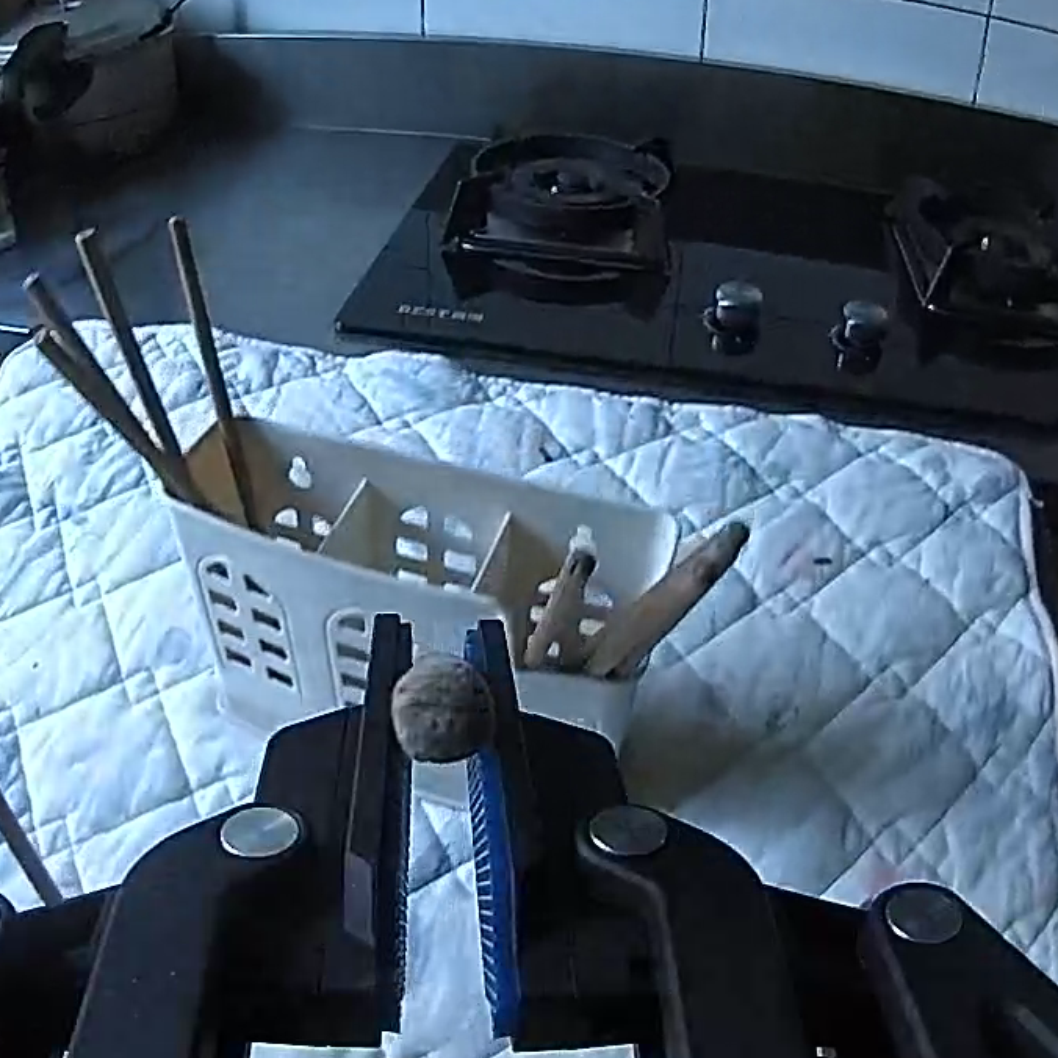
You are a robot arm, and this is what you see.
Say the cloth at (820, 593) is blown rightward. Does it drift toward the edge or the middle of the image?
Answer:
the edge
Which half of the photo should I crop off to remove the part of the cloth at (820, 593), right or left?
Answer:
right
